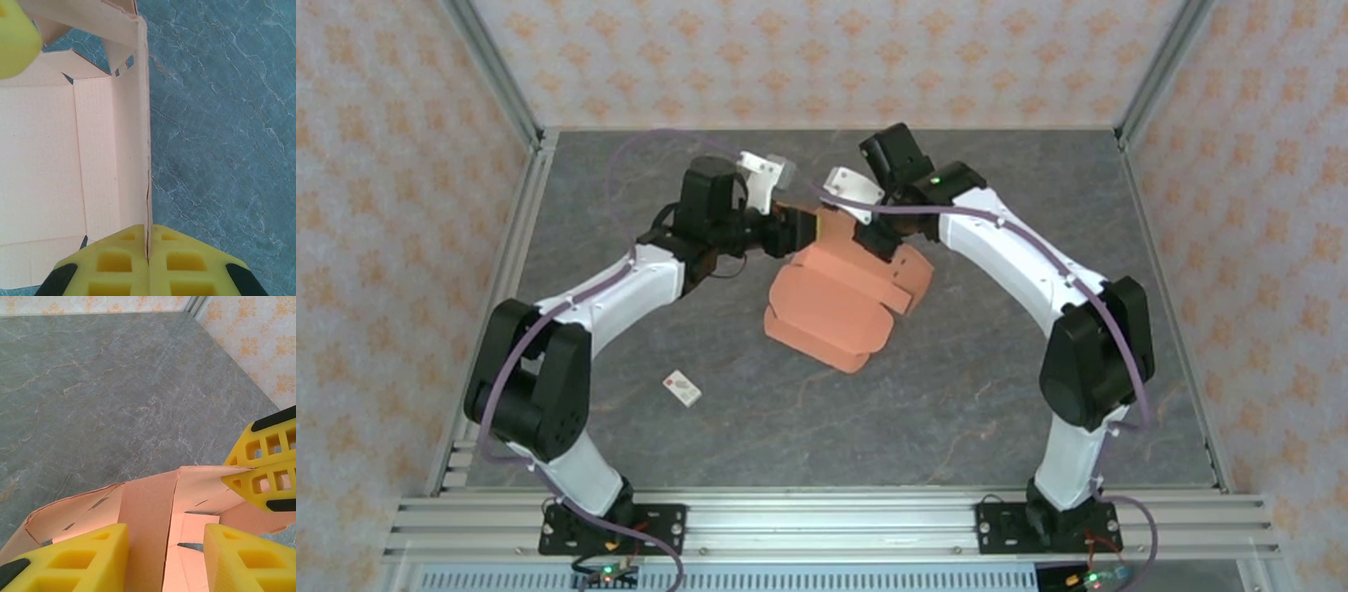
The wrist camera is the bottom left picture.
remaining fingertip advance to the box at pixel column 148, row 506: 0.6 centimetres
